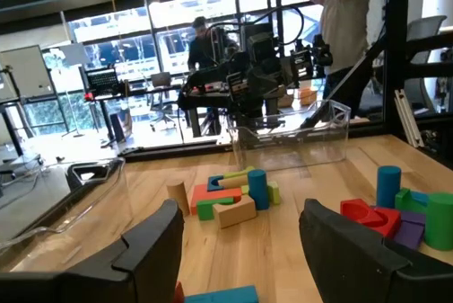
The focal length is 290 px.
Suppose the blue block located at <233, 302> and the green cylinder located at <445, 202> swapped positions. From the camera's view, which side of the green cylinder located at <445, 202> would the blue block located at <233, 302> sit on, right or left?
right
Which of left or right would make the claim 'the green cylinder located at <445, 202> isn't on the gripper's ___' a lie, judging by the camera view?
right
